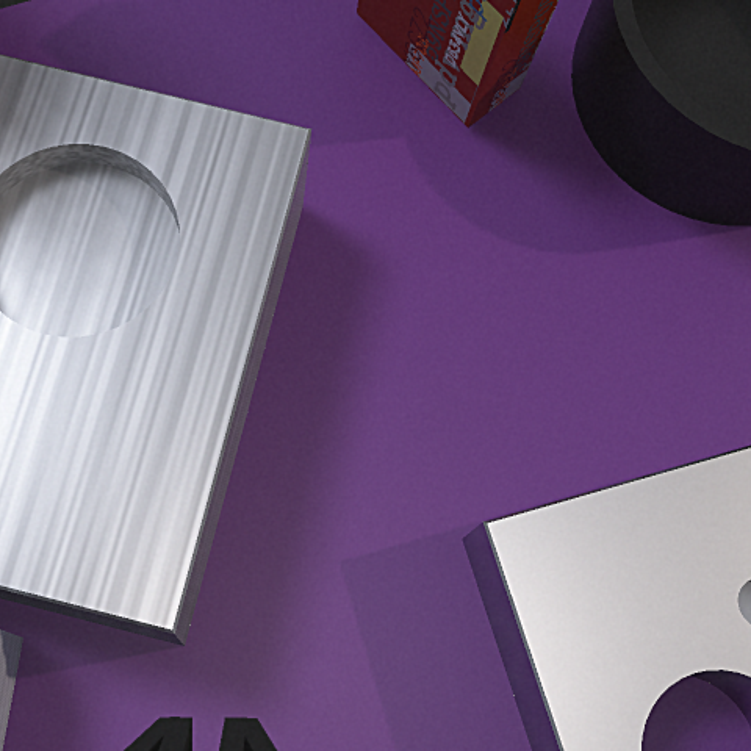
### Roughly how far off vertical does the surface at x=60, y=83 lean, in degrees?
90 deg

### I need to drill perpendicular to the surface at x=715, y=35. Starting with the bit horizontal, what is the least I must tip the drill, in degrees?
90 deg

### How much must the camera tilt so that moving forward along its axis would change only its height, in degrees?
18 deg

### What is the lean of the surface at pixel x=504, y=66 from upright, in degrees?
0 deg

